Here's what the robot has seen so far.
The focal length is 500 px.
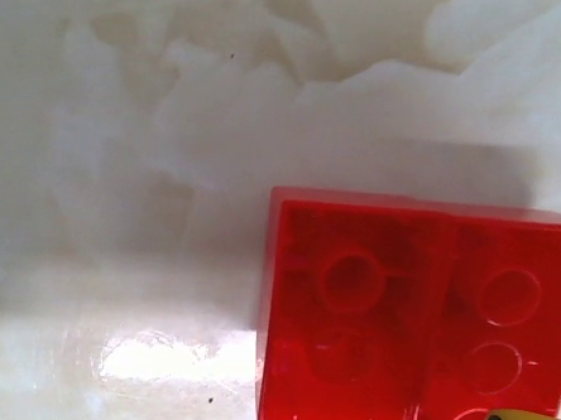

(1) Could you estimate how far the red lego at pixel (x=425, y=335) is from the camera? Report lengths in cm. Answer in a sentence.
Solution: Measured from the camera, the red lego at pixel (x=425, y=335) is 10.3 cm away.
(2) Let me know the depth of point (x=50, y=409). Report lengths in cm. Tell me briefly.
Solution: Measured from the camera, point (x=50, y=409) is 12.0 cm away.
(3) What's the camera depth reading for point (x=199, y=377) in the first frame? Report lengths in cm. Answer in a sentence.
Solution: The camera sees point (x=199, y=377) in the first frame at a depth of 12.3 cm.
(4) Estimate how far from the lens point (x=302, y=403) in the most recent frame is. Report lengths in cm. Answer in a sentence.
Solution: Measured from the camera, point (x=302, y=403) in the most recent frame is 10.2 cm away.
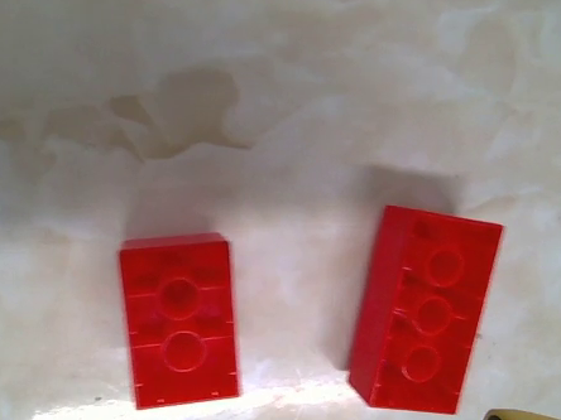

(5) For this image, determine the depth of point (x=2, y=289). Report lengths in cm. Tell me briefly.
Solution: In camera coordinates, point (x=2, y=289) has a depth of 14.6 cm.
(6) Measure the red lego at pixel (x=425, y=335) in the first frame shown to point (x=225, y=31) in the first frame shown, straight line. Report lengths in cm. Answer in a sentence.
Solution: Measured point to point, the red lego at pixel (x=425, y=335) in the first frame shown and point (x=225, y=31) in the first frame shown are 7.6 cm apart.
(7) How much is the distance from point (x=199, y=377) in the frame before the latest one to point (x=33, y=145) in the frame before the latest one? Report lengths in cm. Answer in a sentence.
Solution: The vector from point (x=199, y=377) in the frame before the latest one to point (x=33, y=145) in the frame before the latest one has a length of 6.9 cm.
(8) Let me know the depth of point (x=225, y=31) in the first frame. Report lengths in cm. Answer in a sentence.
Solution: The z-distance from the camera to point (x=225, y=31) in the first frame is 10.8 cm.
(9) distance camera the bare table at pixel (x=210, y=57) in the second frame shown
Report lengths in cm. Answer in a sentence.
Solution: In camera coordinates, the bare table at pixel (x=210, y=57) in the second frame shown has a depth of 15.6 cm.
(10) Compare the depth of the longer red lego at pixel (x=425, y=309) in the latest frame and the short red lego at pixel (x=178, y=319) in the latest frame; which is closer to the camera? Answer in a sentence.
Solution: Of the short red lego at pixel (x=178, y=319) in the latest frame and the longer red lego at pixel (x=425, y=309) in the latest frame, the one nearer the lens is the short red lego.
